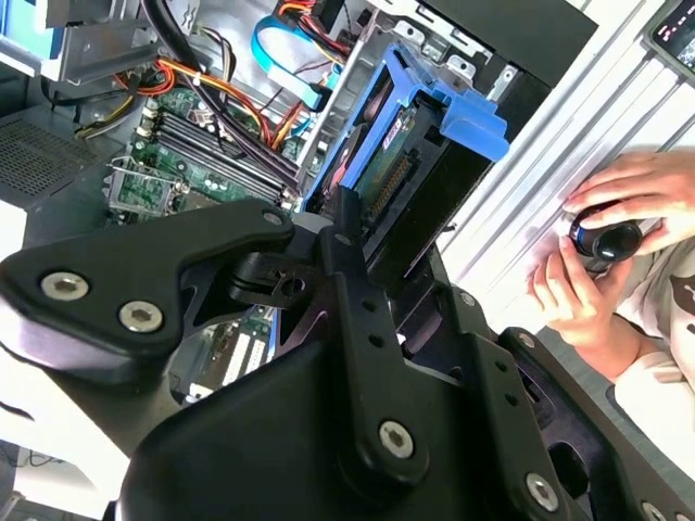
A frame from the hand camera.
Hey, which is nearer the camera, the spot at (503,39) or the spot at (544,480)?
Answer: The nearer one is the spot at (544,480).
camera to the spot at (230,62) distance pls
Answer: It's about 13.4 inches away.
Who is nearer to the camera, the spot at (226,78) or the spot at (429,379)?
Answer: Should be the spot at (429,379).
